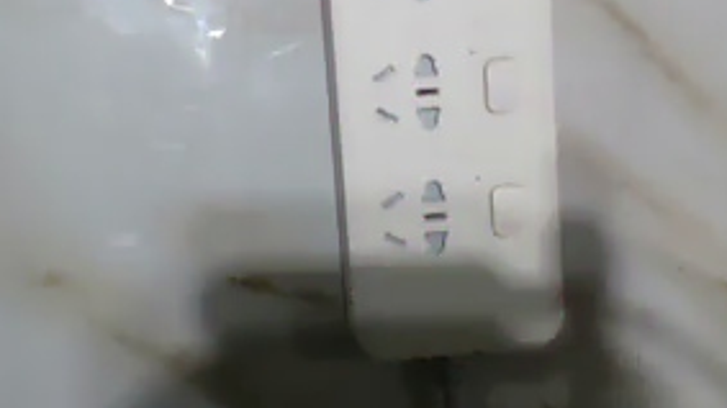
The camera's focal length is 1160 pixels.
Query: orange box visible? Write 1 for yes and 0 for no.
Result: 0
Query: Range to the spot at pixel (355, 183)?
Result: about 39.4 centimeters
